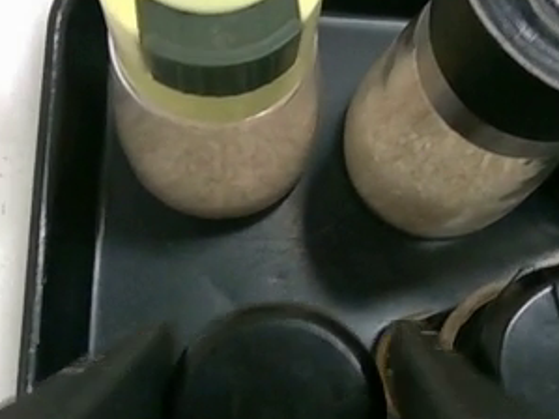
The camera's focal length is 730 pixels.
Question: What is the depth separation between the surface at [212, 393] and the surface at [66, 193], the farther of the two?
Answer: 9.9 centimetres, approximately.

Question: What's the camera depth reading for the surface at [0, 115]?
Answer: 24.5 centimetres, roughly.

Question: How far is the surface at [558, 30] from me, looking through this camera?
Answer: Approximately 12.2 centimetres.

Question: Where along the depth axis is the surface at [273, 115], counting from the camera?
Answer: That's 17.7 centimetres.

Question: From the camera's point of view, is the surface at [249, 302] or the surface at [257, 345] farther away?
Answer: The farther one is the surface at [249, 302].

